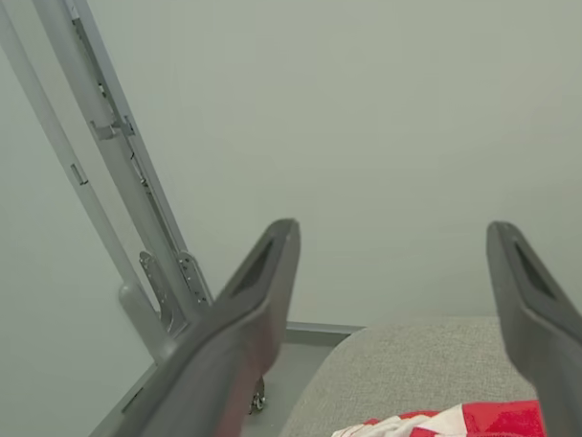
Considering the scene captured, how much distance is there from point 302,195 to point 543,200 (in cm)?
37.4

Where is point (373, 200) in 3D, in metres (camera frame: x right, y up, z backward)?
(0.130, 0.029, -0.718)

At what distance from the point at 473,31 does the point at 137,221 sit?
69.6cm

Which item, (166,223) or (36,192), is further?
(166,223)

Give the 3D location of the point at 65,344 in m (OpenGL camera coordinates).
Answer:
(-0.362, -0.205, -0.837)

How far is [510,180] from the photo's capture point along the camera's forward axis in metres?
0.600

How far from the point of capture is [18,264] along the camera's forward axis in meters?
0.756

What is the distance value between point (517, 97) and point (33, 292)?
75.6cm

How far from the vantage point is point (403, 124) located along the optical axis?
0.629 meters

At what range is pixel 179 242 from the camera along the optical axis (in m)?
0.970

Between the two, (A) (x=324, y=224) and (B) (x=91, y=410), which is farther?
(B) (x=91, y=410)

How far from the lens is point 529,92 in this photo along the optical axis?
0.530m

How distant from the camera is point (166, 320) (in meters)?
1.017

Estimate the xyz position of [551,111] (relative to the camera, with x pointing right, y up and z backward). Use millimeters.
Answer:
(322, 134, -528)

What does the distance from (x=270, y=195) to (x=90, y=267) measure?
0.338 m

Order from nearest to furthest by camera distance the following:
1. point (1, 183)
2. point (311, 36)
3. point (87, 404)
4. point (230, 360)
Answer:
point (230, 360)
point (311, 36)
point (1, 183)
point (87, 404)

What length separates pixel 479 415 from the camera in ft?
0.844

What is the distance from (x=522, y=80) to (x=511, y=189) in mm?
153

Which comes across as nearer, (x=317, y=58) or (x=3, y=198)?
(x=317, y=58)

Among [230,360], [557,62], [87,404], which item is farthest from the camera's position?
[87,404]

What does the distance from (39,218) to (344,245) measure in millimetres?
471

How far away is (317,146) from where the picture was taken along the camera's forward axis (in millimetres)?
711

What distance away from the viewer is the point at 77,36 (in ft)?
2.586
